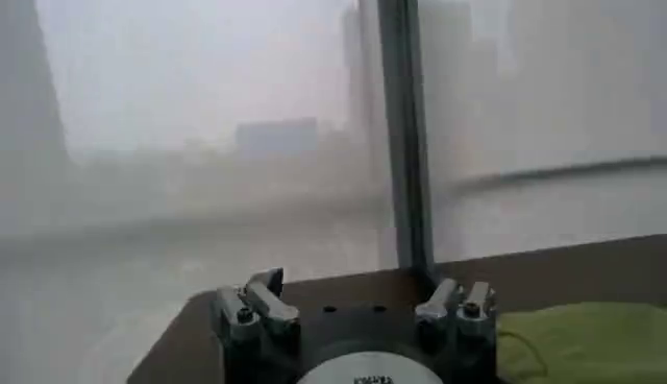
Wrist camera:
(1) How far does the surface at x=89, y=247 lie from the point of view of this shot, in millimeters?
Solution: 918 millimetres.
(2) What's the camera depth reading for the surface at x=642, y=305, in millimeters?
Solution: 466 millimetres.
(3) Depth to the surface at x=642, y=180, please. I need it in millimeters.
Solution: 927 millimetres.
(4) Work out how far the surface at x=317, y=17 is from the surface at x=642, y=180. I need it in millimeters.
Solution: 969 millimetres.
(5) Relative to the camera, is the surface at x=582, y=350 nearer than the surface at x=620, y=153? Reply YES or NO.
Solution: YES.
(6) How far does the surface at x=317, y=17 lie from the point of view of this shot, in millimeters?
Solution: 844 millimetres.
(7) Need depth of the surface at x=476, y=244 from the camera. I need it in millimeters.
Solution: 960 millimetres.
